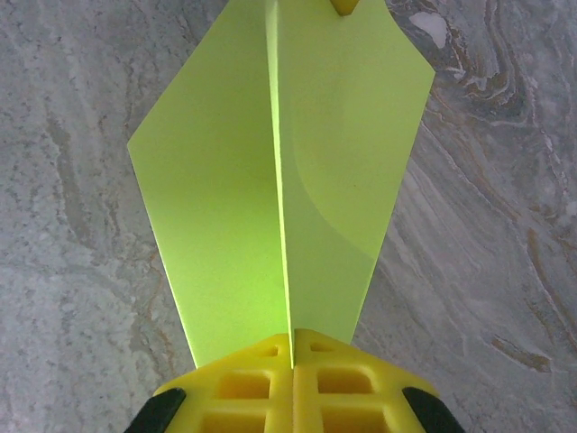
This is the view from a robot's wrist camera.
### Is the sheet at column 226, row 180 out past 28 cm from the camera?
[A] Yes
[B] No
[B] No

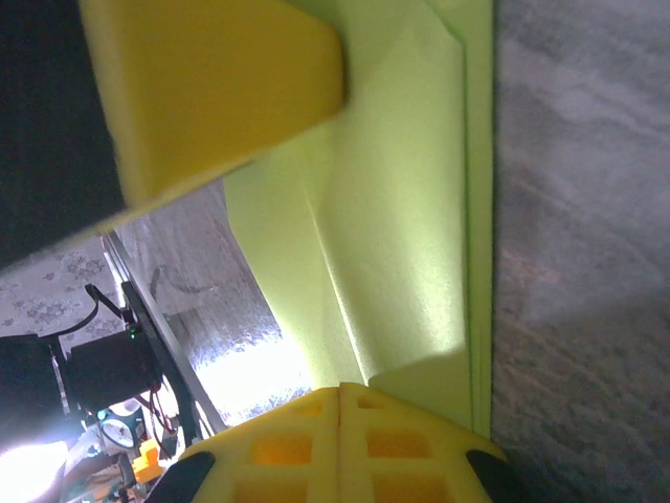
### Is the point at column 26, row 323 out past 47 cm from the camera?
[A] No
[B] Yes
[B] Yes

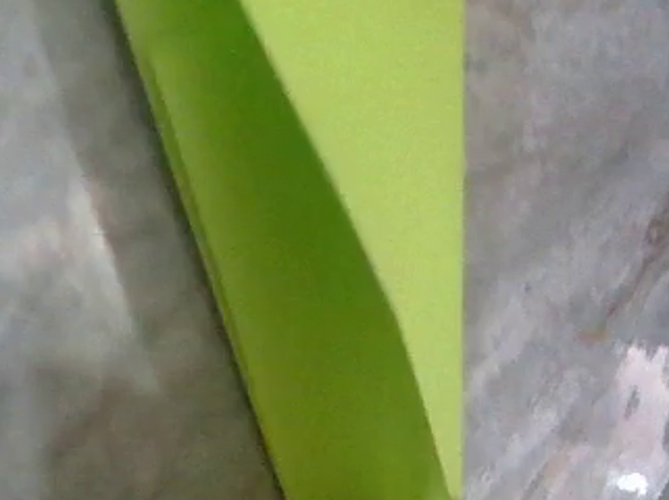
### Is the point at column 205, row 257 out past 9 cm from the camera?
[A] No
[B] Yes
[A] No

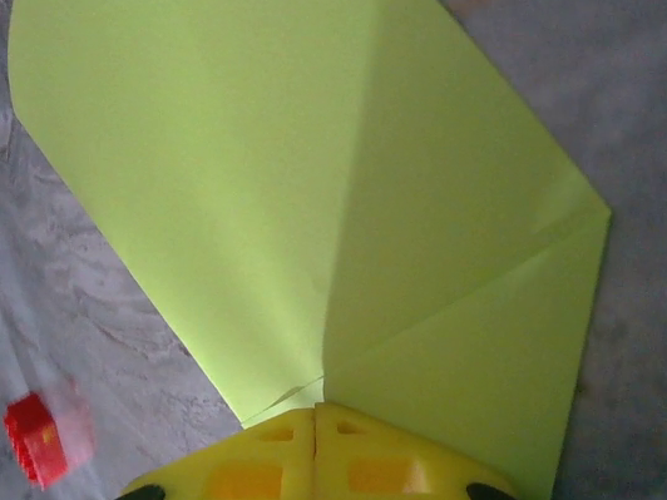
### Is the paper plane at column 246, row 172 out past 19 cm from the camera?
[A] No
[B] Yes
[A] No

